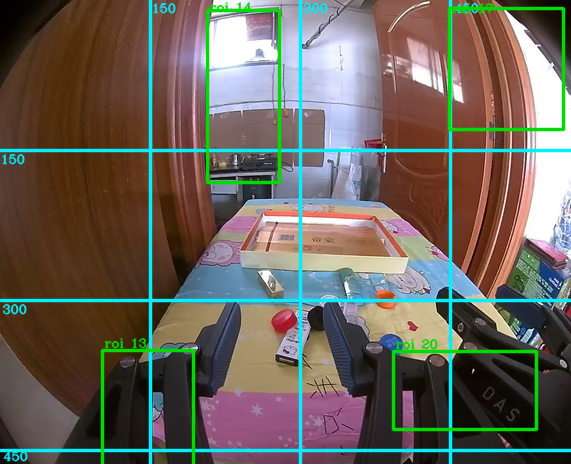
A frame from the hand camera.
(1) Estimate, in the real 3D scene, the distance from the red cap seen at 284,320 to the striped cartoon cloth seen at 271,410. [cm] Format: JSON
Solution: {"result_cm": 10.7}
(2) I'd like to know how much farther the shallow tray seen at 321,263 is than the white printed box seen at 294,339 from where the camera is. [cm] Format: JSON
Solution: {"result_cm": 13.6}
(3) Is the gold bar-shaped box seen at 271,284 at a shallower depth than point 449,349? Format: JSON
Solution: {"result": false}
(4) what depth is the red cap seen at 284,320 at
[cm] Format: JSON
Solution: {"result_cm": 24.4}
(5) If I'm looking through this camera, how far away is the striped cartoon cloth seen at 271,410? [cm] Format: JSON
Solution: {"result_cm": 15.8}
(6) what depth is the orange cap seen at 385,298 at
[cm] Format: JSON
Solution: {"result_cm": 29.5}
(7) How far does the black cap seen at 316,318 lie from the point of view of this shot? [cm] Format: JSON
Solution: {"result_cm": 24.5}
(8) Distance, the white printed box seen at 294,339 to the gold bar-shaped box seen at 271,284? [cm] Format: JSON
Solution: {"result_cm": 10.3}
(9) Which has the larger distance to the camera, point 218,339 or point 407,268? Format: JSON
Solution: {"result": "point 407,268"}
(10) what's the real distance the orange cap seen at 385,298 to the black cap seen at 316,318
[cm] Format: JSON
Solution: {"result_cm": 12.4}
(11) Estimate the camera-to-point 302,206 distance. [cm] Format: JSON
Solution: {"result_cm": 72.3}
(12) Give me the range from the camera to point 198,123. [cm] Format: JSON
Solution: {"result_cm": 37.6}
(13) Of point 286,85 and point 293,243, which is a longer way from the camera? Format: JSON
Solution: {"result": "point 286,85"}
